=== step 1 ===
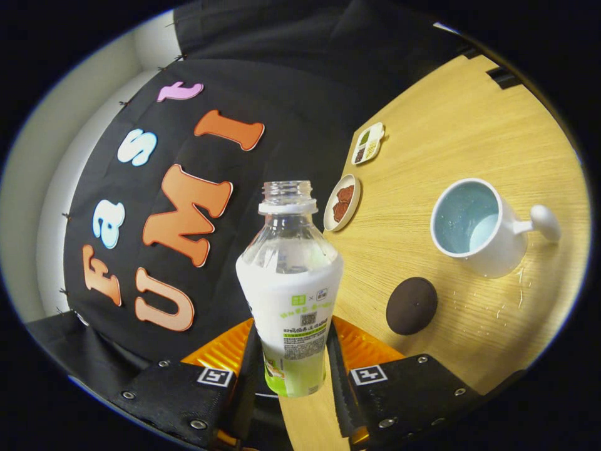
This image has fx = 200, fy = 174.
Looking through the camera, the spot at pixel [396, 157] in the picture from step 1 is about 476 mm away.
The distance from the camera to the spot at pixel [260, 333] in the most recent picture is 108 mm.
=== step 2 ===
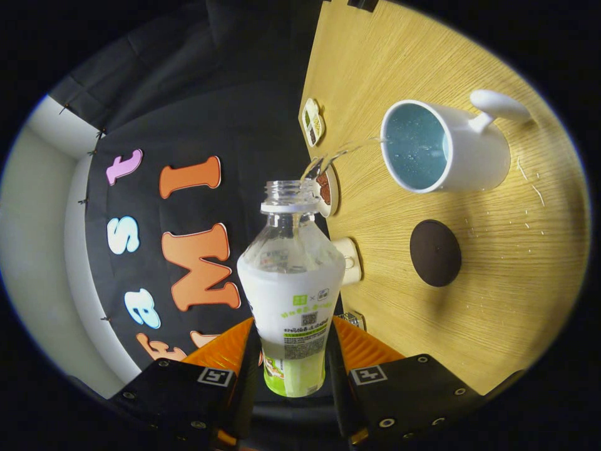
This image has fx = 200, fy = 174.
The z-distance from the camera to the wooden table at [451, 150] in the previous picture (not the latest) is 291 mm.
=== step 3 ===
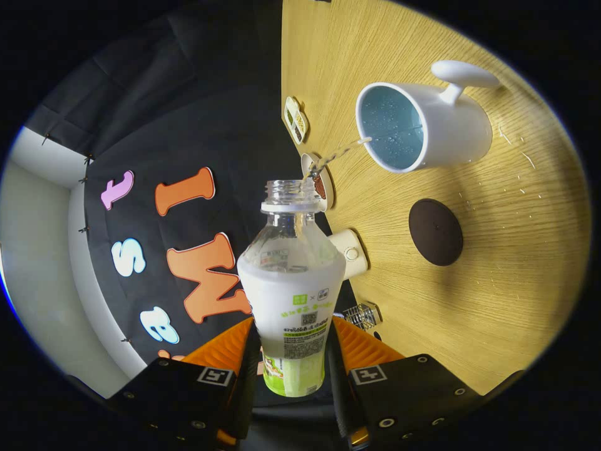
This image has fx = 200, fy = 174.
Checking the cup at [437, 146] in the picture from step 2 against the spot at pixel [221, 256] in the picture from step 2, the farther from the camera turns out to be the spot at pixel [221, 256] in the picture from step 2.
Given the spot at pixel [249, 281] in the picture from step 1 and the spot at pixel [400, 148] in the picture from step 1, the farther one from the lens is the spot at pixel [400, 148] in the picture from step 1.
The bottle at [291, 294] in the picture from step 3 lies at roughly 90 mm from the camera.
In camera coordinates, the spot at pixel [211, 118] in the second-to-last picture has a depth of 810 mm.
